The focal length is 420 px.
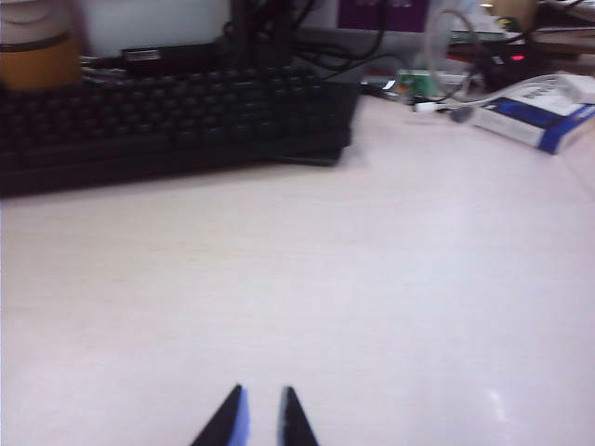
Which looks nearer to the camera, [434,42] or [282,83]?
[282,83]

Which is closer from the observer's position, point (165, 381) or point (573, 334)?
point (165, 381)

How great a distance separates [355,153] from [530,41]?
1.174 ft

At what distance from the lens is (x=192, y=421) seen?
21.5 cm

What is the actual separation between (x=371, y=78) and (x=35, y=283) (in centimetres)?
46.2

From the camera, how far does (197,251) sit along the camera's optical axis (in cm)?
31.6

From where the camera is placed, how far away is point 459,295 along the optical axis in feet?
0.935

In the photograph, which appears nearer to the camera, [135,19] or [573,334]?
[573,334]

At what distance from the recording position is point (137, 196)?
0.372 metres

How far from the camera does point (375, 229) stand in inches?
13.37

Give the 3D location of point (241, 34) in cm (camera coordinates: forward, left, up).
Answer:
(48.0, 7.3, 21.5)

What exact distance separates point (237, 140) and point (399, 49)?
29.0cm

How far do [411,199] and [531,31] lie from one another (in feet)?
1.298

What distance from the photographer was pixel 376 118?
0.513 metres

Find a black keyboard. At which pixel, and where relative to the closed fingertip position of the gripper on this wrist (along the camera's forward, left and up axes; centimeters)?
(167, 120), offset (29.5, 11.8, 13.4)

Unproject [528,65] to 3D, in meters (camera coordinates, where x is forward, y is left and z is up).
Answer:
(0.557, -0.293, 0.208)

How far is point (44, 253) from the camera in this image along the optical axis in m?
0.312

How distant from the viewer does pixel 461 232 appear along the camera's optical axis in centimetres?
33.9
